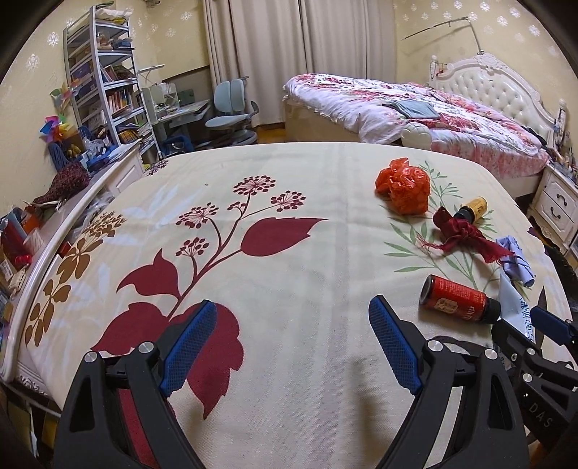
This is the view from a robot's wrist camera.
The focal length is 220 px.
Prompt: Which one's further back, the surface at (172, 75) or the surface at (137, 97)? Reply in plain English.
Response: Farther: the surface at (172, 75)

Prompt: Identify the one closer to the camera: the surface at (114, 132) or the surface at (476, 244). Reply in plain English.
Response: The surface at (476, 244) is closer to the camera.

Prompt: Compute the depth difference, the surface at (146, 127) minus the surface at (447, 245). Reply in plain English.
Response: It's 44.6 inches deeper.

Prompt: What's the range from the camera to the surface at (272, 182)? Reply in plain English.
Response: Close to 11.4 inches.

